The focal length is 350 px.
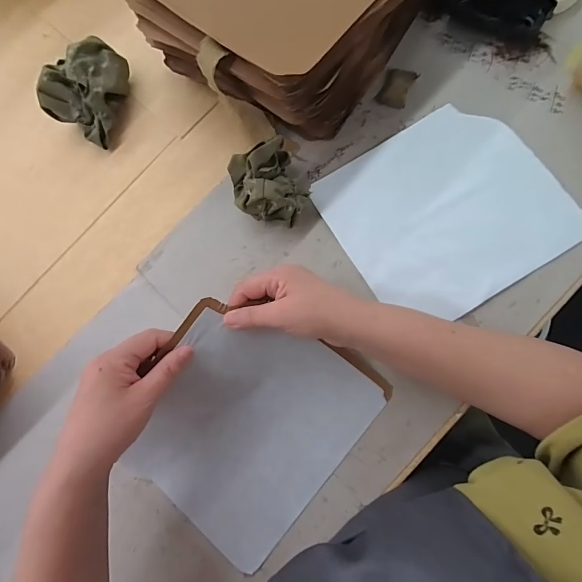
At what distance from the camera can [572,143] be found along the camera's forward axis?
1.292ft

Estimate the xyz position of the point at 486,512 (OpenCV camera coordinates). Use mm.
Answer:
(132, 149, 232)

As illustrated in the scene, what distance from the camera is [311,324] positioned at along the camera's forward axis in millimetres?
301

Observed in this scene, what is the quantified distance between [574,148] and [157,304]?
0.498 metres

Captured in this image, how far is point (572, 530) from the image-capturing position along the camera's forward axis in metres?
0.183

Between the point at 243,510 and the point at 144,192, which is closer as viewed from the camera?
the point at 243,510

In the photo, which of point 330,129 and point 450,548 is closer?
point 450,548

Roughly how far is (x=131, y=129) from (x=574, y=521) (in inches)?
21.86

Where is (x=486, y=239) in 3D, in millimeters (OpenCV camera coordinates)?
(205, -53, 372)

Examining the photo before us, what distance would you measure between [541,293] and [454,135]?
0.638ft

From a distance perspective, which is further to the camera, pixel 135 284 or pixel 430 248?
pixel 135 284

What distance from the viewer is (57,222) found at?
458 mm

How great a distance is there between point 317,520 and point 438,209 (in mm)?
347

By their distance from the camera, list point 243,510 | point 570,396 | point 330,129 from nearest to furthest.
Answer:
point 570,396
point 243,510
point 330,129

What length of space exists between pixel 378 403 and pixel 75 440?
10.63 inches

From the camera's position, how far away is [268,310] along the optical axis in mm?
307

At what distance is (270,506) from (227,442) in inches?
3.06

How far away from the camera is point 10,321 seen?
0.435 m

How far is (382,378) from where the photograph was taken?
36.5cm

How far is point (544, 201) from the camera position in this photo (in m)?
0.370

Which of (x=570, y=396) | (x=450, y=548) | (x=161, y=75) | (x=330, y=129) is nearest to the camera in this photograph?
(x=450, y=548)

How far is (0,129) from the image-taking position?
48.4 centimetres

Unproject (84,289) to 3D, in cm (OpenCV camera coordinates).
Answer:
(-24.9, -0.1, 43.0)
